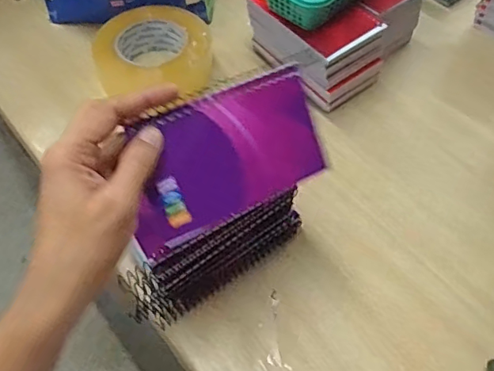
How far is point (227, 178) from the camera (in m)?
0.320
